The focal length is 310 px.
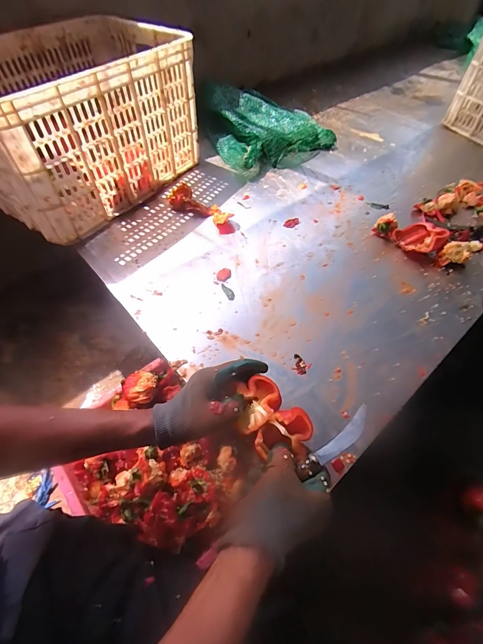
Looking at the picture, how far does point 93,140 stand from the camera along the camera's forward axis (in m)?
0.636

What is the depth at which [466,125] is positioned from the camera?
1.020 m

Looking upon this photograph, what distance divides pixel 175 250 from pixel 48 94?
0.342m

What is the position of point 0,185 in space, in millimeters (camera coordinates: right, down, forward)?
(-515, -291, 650)

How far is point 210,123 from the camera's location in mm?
987

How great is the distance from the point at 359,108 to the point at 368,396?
3.885ft

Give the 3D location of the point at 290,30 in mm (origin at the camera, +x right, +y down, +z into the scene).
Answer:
(196, -1167, 1232)

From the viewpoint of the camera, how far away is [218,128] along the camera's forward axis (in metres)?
0.977

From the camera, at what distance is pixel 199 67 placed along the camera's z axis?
1.095 metres

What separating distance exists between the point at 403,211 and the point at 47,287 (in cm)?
117.1

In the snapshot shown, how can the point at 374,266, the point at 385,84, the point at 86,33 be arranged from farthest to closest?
the point at 385,84 → the point at 86,33 → the point at 374,266

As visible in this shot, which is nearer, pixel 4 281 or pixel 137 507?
pixel 137 507

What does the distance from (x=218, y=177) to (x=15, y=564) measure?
90.3cm

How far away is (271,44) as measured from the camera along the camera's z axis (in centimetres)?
116.3

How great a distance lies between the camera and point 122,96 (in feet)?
2.104

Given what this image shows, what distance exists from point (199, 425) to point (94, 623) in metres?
0.230

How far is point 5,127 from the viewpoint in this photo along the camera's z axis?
50.5 cm

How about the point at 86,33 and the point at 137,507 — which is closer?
the point at 137,507

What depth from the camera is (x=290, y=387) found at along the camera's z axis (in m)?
0.515

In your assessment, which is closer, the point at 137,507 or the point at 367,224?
the point at 137,507

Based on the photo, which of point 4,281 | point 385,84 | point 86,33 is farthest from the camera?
point 385,84

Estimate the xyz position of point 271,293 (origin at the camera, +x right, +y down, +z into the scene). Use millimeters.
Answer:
(62, -58, 635)

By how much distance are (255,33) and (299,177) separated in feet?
2.125
